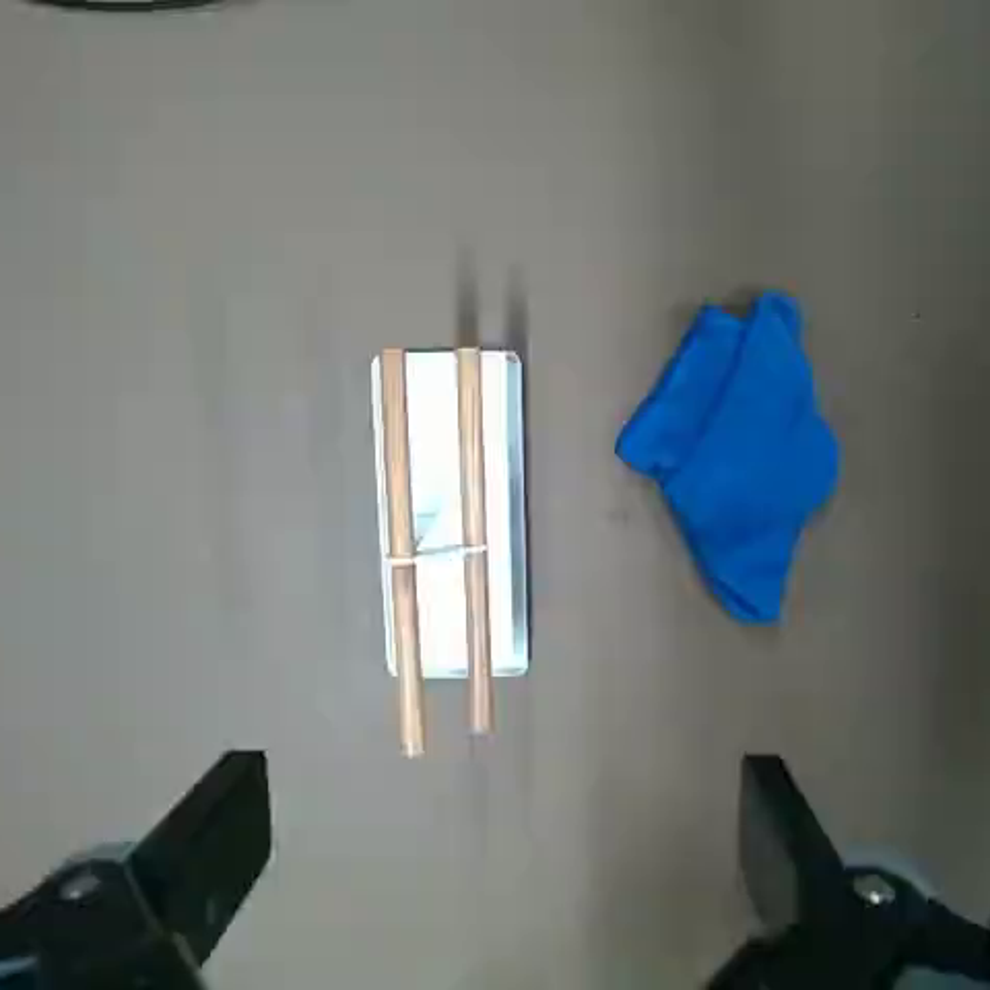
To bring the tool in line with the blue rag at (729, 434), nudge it right.
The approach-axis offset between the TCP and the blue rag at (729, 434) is 0.426 m.
